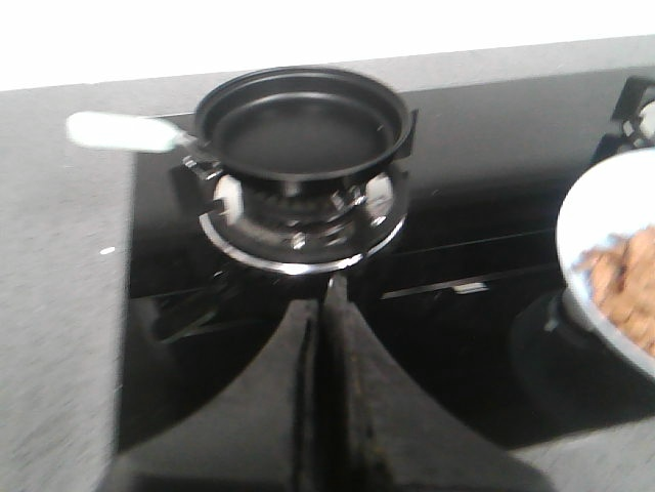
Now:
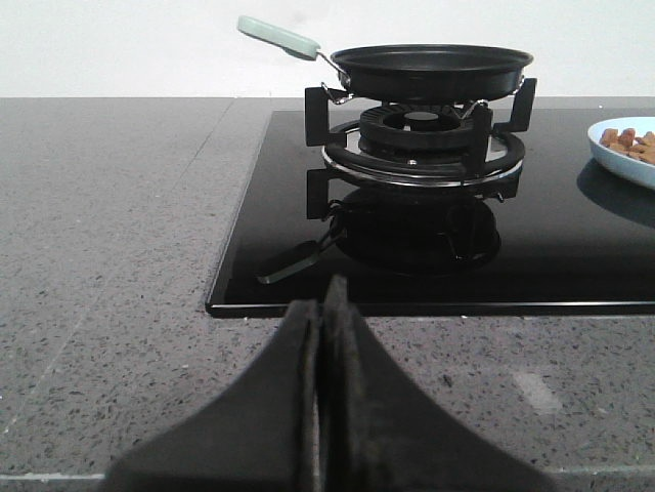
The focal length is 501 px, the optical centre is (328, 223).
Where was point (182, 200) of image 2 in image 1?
[51, 329]
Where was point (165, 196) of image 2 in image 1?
[29, 323]
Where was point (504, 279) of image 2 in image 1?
hidden
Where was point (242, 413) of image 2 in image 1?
on the gripper
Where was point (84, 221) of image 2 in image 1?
out of view
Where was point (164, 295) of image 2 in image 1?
out of view
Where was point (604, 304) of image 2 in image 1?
hidden
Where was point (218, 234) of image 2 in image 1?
[99, 393]
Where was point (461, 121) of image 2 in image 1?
[343, 198]
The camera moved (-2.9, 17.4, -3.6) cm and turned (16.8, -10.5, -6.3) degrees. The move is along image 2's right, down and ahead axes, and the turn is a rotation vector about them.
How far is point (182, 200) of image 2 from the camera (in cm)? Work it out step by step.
Same point in image 1: (51, 329)
Lens distortion: small
Without the rotation = (51, 329) rotated by (-16.8, 10.5, 6.3) degrees = (123, 452)
Parallax in y = 452 - 200 = 252 px
Pixels from centre = 452 - 223 = 229 px
Depth = (focal length * move down - pixels from centre * move ahead) / parallax = (501 * 17.4 - 229 * (-3.6)) / 252 = (8717.4 - (-824.4)) / 252 = 9541.8 / 252 = 37.9 cm
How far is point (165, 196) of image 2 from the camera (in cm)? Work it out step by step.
Same point in image 1: (29, 323)
Lens distortion: small
Without the rotation = (29, 323) rotated by (-16.8, 10.5, 6.3) degrees = (105, 442)
Parallax in y = 442 - 196 = 246 px
Pixels from centre = 442 - 223 = 219 px
Depth = (focal length * move down - pixels from centre * move ahead) / parallax = (501 * 17.4 - 219 * (-3.6)) / 246 = (8717.4 - (-788.4)) / 246 = 9505.8 / 246 = 38.6 cm
